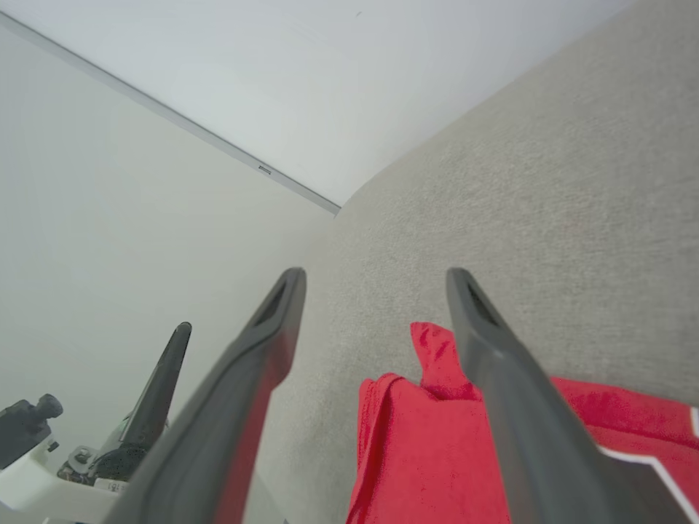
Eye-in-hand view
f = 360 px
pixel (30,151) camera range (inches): 30.6
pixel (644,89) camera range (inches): 7.9
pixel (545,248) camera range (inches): 8.3
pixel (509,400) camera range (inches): 2.7
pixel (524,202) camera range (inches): 9.7
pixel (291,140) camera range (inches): 35.1
